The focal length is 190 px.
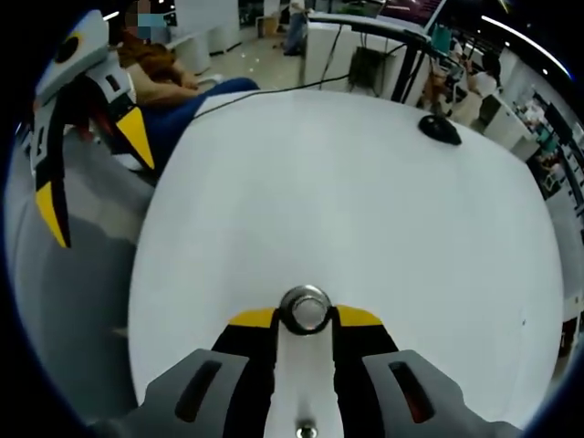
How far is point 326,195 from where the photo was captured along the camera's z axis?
207 mm

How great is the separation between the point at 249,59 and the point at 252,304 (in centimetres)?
373.1

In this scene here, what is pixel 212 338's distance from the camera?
139mm

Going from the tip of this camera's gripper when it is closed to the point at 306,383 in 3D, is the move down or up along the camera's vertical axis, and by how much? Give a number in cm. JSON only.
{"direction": "down", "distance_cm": 7.8}

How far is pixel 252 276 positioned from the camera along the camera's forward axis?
0.549 ft

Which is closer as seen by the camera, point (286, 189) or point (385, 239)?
point (385, 239)

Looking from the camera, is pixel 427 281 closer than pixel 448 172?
Yes

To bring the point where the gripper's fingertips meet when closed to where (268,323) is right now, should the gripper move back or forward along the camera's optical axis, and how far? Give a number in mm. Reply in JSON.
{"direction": "back", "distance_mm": 42}

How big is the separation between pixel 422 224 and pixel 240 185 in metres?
0.217

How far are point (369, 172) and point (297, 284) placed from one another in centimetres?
15.9

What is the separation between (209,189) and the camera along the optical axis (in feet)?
0.686

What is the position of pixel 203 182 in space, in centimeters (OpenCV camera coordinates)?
(-11.6, -4.8, 21.3)

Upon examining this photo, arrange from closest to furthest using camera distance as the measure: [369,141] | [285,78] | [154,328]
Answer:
1. [154,328]
2. [369,141]
3. [285,78]

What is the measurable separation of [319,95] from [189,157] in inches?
10.13

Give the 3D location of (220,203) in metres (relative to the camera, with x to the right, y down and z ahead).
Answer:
(-0.086, -0.020, 0.200)

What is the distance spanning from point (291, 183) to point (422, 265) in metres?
0.170

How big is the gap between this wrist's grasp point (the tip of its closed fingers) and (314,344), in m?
0.046

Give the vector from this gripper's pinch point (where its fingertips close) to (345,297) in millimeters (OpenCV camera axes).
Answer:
(38, 5, 34)

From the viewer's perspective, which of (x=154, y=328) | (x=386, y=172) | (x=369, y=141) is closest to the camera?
(x=154, y=328)

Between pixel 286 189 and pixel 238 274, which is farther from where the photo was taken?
pixel 286 189

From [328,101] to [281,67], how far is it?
106.02 inches

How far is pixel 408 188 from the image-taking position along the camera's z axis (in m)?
0.216

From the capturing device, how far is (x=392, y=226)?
0.628 feet

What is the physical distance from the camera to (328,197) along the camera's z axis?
206 millimetres

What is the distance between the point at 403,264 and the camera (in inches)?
6.81

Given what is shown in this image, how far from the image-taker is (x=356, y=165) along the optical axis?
9.00 inches

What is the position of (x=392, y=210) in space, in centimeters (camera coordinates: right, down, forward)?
(10.7, -1.3, 20.1)
